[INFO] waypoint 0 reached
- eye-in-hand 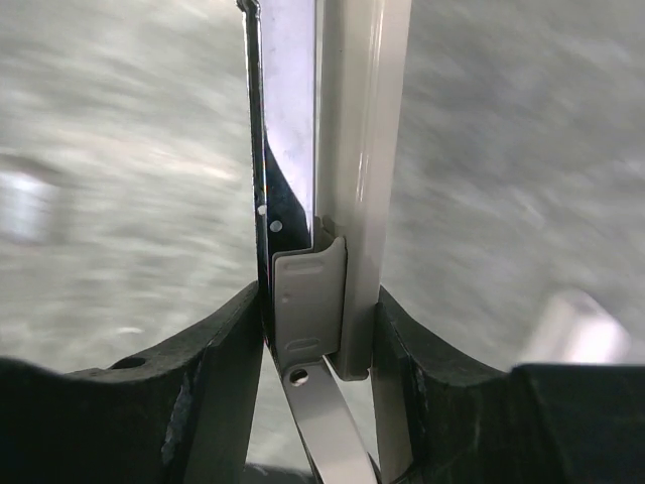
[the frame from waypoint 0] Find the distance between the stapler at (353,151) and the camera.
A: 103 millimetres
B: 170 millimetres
A: 103 millimetres
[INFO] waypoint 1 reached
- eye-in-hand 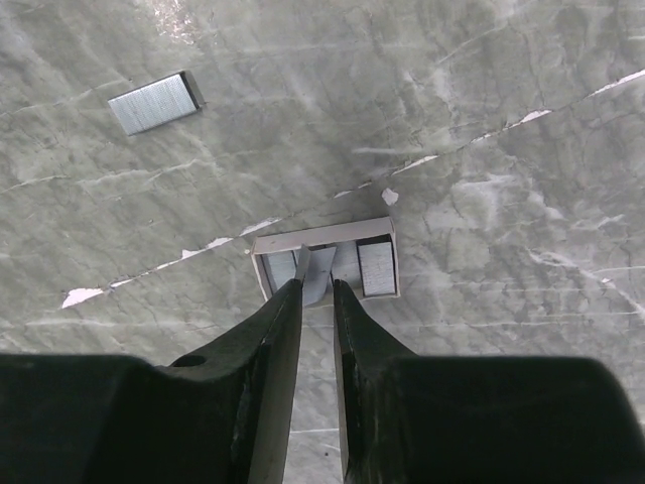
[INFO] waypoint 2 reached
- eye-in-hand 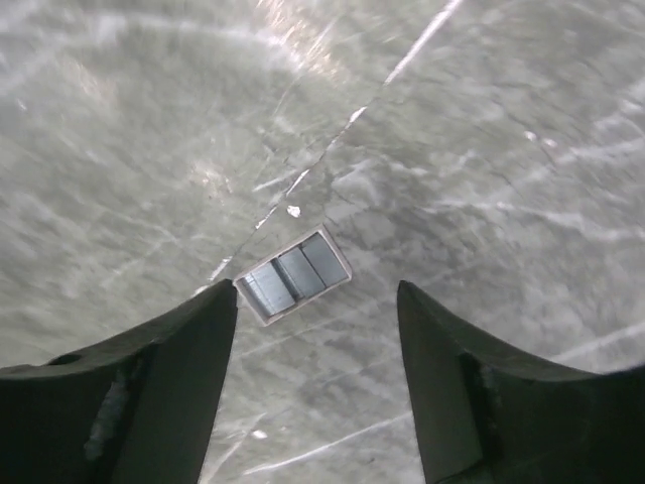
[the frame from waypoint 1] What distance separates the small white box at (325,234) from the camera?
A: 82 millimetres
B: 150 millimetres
B: 150 millimetres
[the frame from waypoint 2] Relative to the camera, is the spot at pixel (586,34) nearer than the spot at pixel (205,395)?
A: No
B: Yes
A: No
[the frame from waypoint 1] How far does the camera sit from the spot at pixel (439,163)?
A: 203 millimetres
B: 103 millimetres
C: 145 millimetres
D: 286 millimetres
C: 145 millimetres
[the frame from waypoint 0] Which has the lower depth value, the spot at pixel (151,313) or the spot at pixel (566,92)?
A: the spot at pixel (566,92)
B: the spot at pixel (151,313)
A: the spot at pixel (566,92)
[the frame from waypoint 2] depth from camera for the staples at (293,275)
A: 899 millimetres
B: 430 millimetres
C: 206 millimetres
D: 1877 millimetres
C: 206 millimetres
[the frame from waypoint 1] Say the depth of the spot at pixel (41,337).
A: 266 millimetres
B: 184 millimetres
B: 184 millimetres
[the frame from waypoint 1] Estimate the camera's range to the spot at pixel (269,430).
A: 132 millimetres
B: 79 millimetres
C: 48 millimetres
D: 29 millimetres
B: 79 millimetres
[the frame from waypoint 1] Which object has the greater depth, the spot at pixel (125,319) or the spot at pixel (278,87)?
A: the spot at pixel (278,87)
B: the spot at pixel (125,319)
B: the spot at pixel (125,319)
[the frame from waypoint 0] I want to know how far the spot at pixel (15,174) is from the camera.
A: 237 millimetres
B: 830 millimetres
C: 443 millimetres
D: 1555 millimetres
A: 237 millimetres
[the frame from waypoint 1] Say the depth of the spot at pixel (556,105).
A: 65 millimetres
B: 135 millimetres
B: 135 millimetres
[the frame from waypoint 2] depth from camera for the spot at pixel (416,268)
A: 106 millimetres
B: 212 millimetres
B: 212 millimetres
